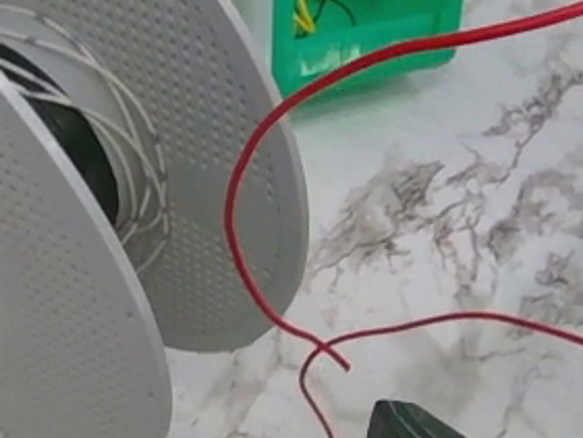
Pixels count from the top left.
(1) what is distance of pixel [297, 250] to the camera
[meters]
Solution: Somewhere near 0.261 m.
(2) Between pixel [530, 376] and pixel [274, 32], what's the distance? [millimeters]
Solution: Around 213 mm, point to point.
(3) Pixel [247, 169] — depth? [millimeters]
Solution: 253 mm from the camera.
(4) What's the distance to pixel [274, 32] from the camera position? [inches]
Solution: Roughly 16.5 in from the viewpoint.
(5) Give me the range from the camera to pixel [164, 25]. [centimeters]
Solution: 23.9 cm or so.
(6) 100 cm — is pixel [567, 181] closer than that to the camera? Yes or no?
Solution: yes
